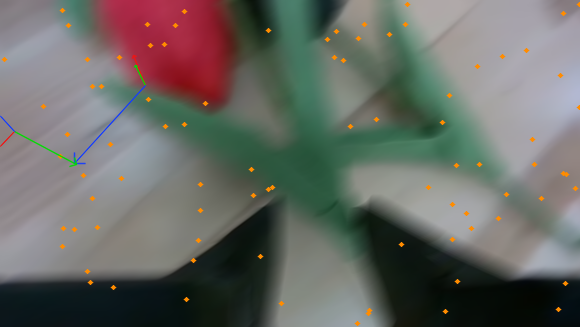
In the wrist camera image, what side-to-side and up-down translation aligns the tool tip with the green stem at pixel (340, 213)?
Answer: Right by 0.7 cm / up by 0.3 cm
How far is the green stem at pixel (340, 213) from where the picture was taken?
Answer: 10.7 cm
